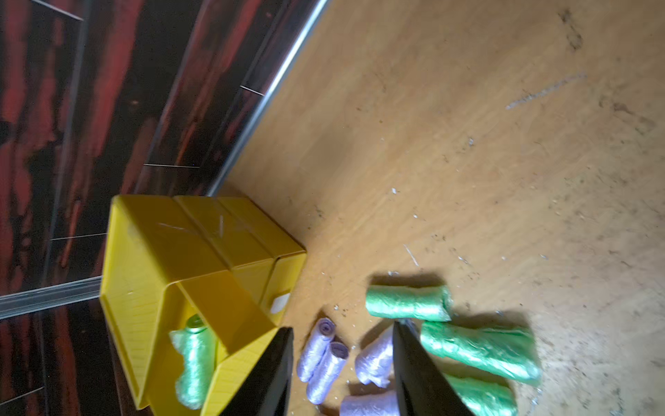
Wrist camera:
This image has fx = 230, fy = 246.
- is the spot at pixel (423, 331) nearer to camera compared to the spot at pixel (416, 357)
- No
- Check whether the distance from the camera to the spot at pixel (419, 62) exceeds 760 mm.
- No
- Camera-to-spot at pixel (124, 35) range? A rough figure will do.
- Looking through the camera, the spot at pixel (124, 35) is about 318 mm away.
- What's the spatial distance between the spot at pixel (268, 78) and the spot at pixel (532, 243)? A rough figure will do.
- As the crow flies, the spot at pixel (268, 78) to the spot at pixel (532, 243) is 519 mm.
